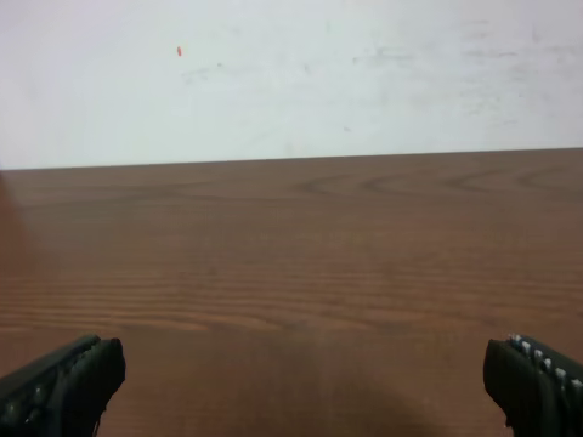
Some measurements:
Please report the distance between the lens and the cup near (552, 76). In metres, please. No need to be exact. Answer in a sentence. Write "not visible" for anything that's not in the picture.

not visible

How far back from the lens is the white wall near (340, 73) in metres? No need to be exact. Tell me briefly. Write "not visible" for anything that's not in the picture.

0.55 meters.

